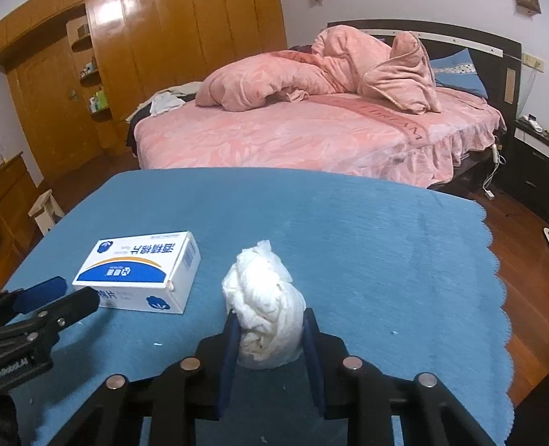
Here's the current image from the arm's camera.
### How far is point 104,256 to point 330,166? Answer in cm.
My estimate is 43.2 centimetres.

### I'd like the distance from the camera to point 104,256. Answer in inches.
Around 6.9 inches.

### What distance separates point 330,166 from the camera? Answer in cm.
It's 49.6 centimetres away.

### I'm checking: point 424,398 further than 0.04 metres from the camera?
Yes.

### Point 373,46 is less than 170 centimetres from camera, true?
Yes.

